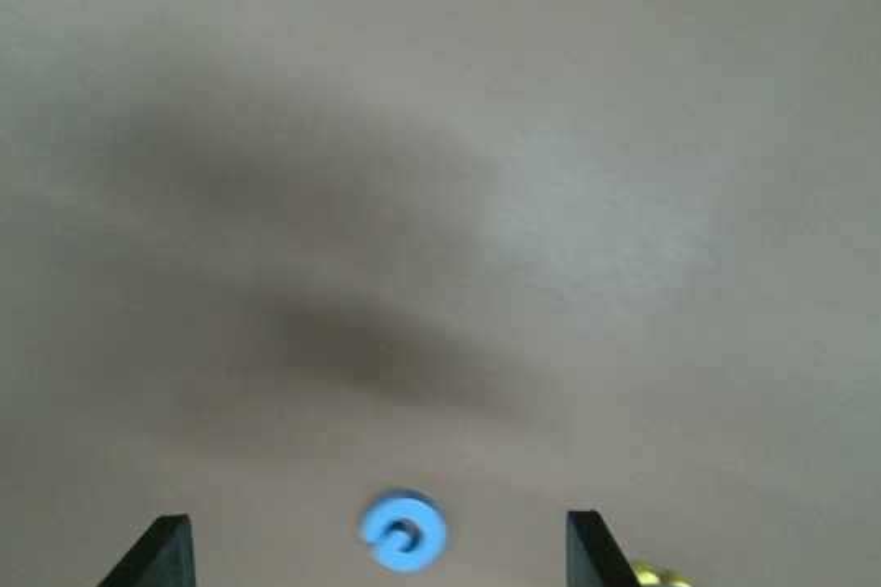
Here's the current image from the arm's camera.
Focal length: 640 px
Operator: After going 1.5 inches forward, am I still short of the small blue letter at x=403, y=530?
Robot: Yep.
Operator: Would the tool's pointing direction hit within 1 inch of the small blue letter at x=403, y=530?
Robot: Nope.
